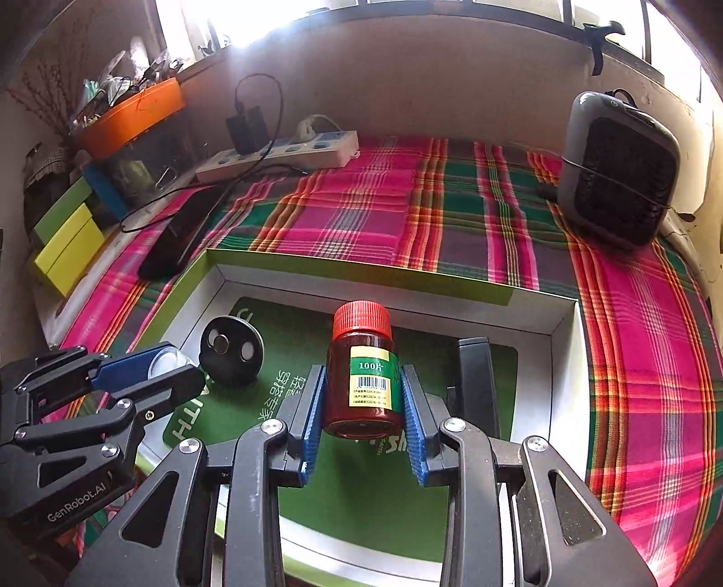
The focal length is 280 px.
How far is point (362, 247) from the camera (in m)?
0.208
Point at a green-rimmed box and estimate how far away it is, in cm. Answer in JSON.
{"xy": [337, 538], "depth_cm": 9.3}
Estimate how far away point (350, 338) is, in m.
0.112
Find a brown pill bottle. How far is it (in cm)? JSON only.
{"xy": [362, 398], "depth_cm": 9.4}
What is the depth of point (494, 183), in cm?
24.9
